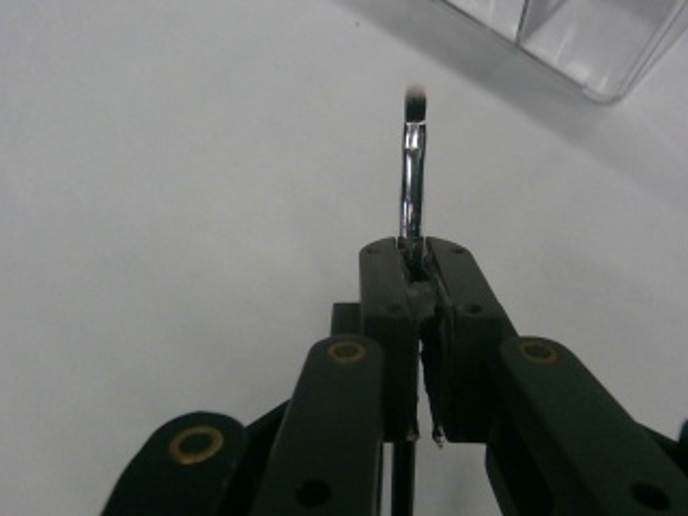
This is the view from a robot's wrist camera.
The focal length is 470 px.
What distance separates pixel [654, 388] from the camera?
138 mm
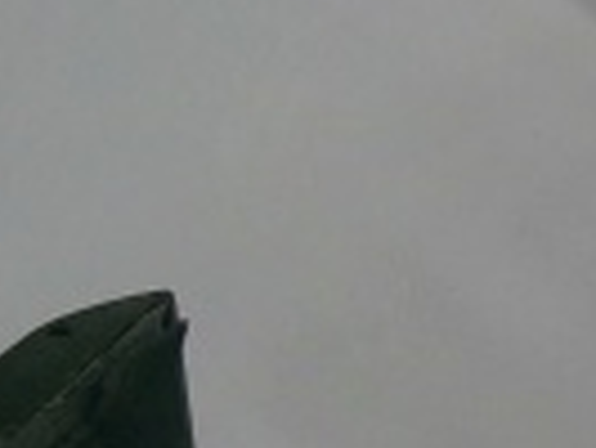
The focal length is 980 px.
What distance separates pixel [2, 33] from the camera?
272 mm
